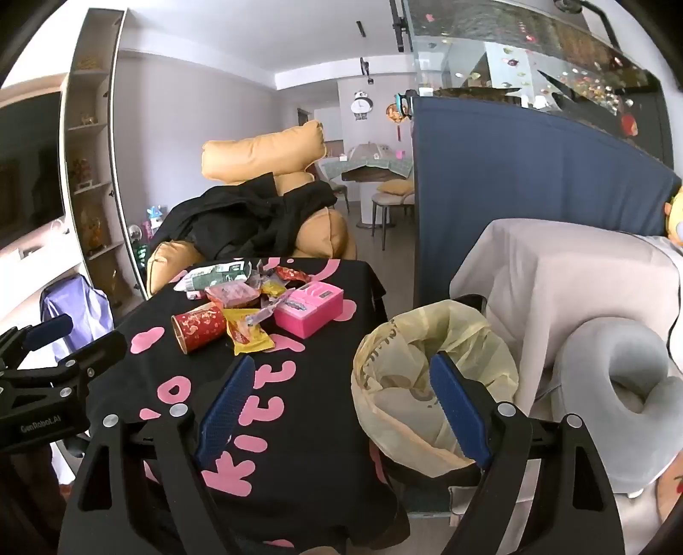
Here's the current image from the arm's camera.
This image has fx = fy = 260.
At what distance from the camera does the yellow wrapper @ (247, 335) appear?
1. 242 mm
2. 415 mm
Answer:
2
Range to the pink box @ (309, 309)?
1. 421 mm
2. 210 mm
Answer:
1
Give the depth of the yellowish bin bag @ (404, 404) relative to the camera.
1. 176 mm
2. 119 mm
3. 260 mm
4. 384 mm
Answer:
3
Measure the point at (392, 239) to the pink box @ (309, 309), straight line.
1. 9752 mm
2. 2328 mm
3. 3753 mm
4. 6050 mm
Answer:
2
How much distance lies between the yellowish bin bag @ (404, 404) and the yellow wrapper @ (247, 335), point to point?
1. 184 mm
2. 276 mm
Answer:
2
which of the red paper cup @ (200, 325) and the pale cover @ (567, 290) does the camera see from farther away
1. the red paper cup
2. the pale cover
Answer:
1
